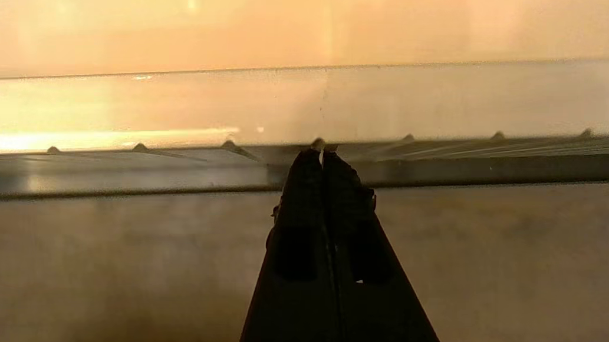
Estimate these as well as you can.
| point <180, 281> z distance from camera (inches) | 19.6 |
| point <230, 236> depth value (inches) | 19.7 |
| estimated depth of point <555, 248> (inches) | 20.2 |
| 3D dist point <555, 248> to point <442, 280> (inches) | 6.1 |
